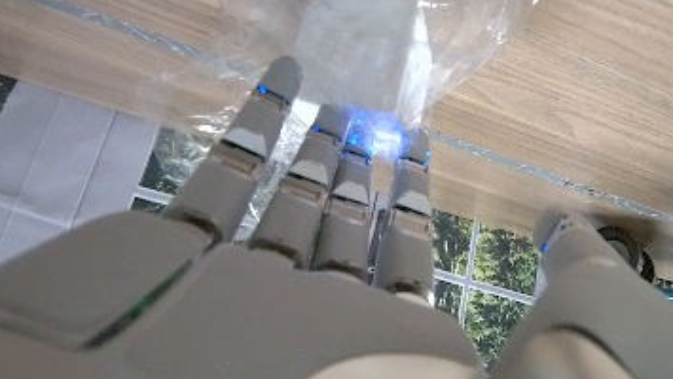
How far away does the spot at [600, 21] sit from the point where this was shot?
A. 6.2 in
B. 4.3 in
A
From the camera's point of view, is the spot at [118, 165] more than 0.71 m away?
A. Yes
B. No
B
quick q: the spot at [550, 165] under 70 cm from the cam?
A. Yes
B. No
A
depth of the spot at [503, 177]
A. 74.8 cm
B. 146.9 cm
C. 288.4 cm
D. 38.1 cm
D
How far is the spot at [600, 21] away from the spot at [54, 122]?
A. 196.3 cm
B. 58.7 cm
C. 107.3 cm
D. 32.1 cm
B
